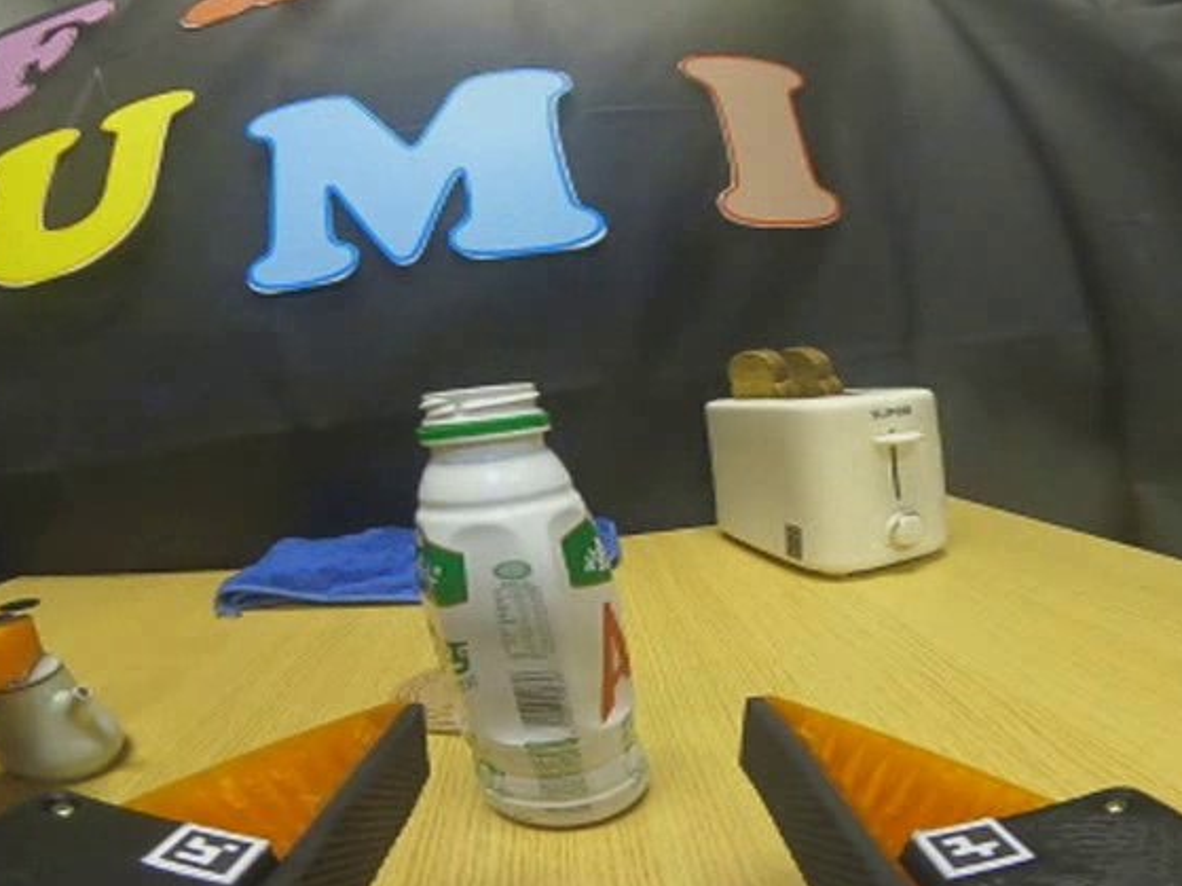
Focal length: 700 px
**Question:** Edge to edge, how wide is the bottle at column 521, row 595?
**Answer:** 55 mm.

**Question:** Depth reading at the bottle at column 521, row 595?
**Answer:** 190 mm.

